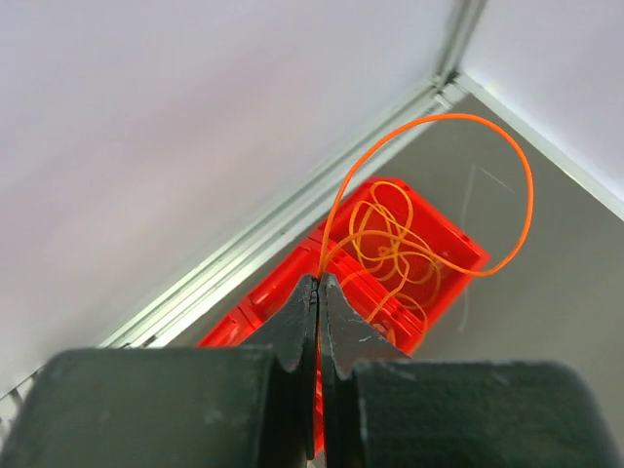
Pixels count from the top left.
1. Between the spot at column 72, row 249 and the spot at column 97, row 56, which is nearer the lens?
spot at column 97, row 56
2. How far is the spot at column 448, row 297 from where the picture was taken (centimeters)? Digits only.
41.4
3. Answer this for the image: the spot at column 184, row 246 closer to the camera than the spot at column 125, row 178?
no
